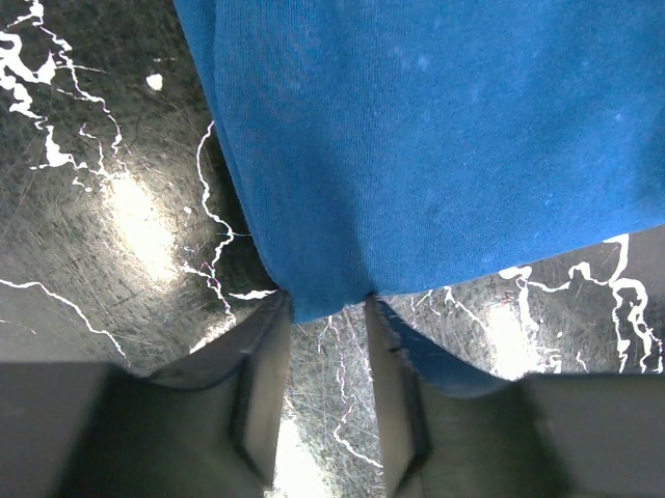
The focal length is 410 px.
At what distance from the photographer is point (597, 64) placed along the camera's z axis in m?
0.133

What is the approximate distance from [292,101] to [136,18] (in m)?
0.049

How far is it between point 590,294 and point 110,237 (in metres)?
0.203

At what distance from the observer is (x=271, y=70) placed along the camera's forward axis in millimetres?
116

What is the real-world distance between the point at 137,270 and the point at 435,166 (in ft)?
0.354

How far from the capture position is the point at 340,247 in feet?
0.477

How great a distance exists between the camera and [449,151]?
0.451ft

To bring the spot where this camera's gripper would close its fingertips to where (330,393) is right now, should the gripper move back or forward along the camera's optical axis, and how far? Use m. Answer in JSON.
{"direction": "forward", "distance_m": 0.025}

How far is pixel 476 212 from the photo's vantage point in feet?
0.479

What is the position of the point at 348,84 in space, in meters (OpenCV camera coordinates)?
(0.004, -0.051, 0.122)

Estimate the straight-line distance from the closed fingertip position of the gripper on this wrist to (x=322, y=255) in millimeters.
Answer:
19

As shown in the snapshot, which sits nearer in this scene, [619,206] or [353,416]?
[619,206]

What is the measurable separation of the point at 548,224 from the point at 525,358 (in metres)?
0.075

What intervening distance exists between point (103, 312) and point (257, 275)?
5.4 centimetres

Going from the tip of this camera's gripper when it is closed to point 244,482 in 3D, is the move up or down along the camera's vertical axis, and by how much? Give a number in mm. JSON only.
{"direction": "down", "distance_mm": 26}

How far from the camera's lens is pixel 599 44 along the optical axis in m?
0.130

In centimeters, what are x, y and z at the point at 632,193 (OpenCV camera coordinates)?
(11.4, -2.3, 15.3)

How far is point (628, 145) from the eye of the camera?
145mm

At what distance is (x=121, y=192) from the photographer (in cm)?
12.8

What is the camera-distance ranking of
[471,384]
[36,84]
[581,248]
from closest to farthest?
[471,384] → [36,84] → [581,248]

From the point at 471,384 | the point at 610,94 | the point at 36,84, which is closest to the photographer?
the point at 471,384

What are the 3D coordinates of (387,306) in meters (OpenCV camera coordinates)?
(0.017, 0.017, 0.129)

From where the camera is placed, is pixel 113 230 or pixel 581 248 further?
pixel 581 248

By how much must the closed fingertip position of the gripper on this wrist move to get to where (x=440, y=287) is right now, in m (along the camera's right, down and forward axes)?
(0.046, -0.005, 0.019)

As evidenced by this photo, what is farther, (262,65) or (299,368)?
(299,368)

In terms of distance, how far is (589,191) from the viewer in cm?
15.0

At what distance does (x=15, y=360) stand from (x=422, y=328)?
155mm
